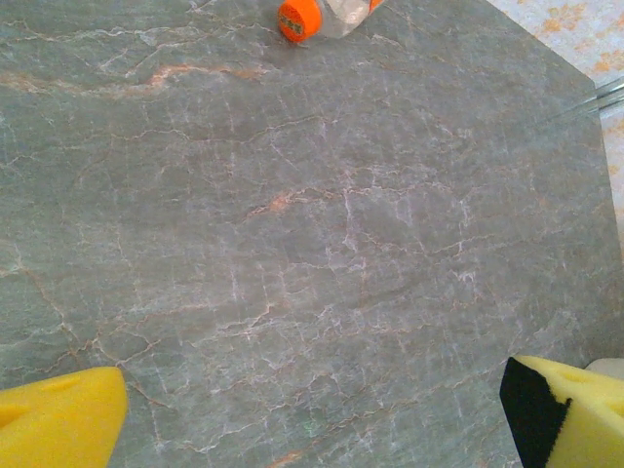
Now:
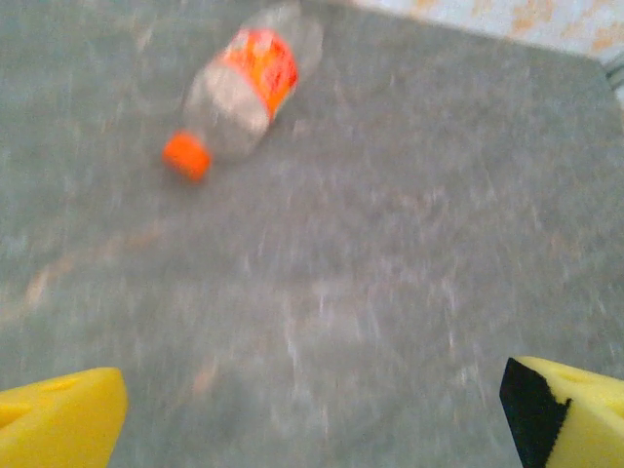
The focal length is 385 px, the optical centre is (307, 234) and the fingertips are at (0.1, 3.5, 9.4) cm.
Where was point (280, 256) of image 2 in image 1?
[348, 134]
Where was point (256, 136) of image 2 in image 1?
[352, 26]
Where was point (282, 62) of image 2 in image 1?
out of view
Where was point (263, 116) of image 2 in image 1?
[365, 7]
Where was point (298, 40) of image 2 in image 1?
out of view
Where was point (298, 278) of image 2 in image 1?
[360, 155]
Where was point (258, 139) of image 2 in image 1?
[353, 29]
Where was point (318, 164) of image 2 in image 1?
[386, 72]
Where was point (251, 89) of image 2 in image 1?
out of view
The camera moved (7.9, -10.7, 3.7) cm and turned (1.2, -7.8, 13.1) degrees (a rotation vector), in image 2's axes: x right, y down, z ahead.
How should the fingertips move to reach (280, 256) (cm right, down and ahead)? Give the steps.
In image 1: (348, 134)
Lens distortion: small
With the camera's turn undone = (348, 134) rotated by (-1.2, 7.8, -13.1) degrees = (378, 128)
Disparity in y = 128 − 256 = -128 px
Pixels from centre = 128 − 234 = -106 px
Depth = (focal length × move down − pixels from centre × move ahead) ÷ disparity = (385 × (-10.7) − (-106) × 3.7) ÷ (-128) = (-4119.5 − (-392.2)) ÷ (-128) = -3727.3 ÷ (-128) = 29.1 cm
Right of the camera = (x − centre x) × depth ÷ focal length = (280 − 307) × 29.1 ÷ 385 = -2.0 cm
Down from the camera = (y − centre y) × depth ÷ focal length = (256 − 234) × 29.1 ÷ 385 = 1.7 cm
From the fingertips = (right, down, depth) − fingertips = (-2.0, 1.7, 29.1) − (0.1, 3.5, 9.4) = (-2.1, -1.8, 19.7) cm
If I closed now, would that point be between the fingertips? no
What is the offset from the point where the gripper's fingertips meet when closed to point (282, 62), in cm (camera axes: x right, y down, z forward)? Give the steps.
In image 1: out of view, so can't triangulate
Depth by eye ≈ 27.1 cm
Right of the camera = (x − centre x) × depth ÷ focal length = (282 − 307) × 27.1 ÷ 385 = -1.8 cm
Down from the camera = (y − centre y) × depth ÷ focal length = (62 − 234) × 27.1 ÷ 385 = -12.1 cm
From the fingertips = (right, down, depth) − fingertips = (-1.8, -12.1, 27.1) − (0.1, 3.5, 9.4) = (-1.9, -15.6, 17.7) cm
If I closed now, would that point be between the fingertips? no
